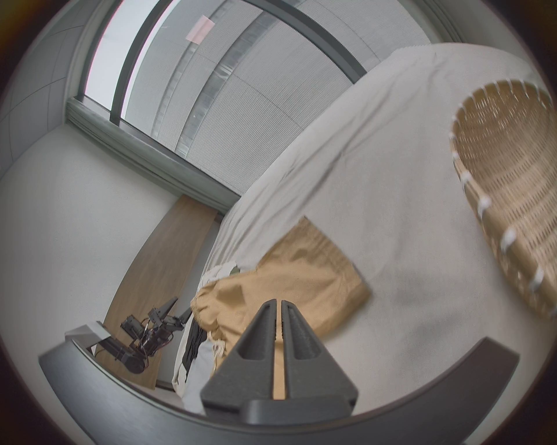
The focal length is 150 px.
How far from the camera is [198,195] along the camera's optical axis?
4.201 ft

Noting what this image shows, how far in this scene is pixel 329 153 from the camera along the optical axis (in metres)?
0.424

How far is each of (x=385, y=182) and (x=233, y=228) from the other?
0.783 metres

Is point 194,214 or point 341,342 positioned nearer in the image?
point 341,342

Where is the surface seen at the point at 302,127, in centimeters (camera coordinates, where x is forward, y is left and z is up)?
(96.0, -17.9, 68.8)

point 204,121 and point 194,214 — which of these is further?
point 194,214

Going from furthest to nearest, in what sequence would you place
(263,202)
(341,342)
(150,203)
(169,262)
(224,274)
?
1. (150,203)
2. (169,262)
3. (263,202)
4. (224,274)
5. (341,342)

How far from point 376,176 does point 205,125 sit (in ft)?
4.090

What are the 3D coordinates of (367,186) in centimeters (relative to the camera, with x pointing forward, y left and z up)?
(24.8, -16.5, 6.8)

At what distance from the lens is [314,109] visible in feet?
2.861

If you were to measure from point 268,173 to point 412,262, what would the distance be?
0.913 metres

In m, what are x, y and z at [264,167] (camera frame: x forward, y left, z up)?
(1.194, 0.107, 0.462)

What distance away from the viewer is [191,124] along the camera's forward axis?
973 millimetres

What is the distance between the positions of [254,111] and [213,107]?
32.0cm

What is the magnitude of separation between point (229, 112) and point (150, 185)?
1.007 m

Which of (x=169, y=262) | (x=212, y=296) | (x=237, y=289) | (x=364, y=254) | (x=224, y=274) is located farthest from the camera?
(x=169, y=262)

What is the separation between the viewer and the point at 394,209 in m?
0.185

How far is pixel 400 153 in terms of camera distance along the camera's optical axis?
21.2 centimetres

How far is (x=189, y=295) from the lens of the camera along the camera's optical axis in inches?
35.03

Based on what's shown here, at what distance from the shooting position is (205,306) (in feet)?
1.335

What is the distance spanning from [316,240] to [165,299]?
1.029m

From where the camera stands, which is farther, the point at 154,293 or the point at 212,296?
the point at 154,293

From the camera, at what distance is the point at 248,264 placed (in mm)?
478
